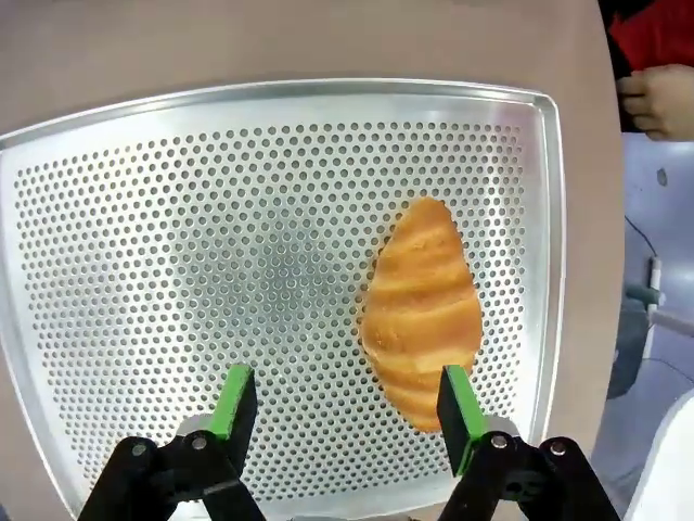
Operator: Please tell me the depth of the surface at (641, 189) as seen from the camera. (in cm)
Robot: It's roughly 130.1 centimeters from the lens.
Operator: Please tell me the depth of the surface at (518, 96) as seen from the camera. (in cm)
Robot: It's roughly 23.3 centimeters from the lens.
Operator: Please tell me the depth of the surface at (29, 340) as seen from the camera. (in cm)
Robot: It's roughly 21.0 centimeters from the lens.
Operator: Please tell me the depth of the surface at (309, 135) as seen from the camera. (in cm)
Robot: It's roughly 22.2 centimeters from the lens.
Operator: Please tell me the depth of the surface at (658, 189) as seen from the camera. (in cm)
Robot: It's roughly 132.0 centimeters from the lens.
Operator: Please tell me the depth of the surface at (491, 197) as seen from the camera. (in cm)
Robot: It's roughly 24.6 centimeters from the lens.
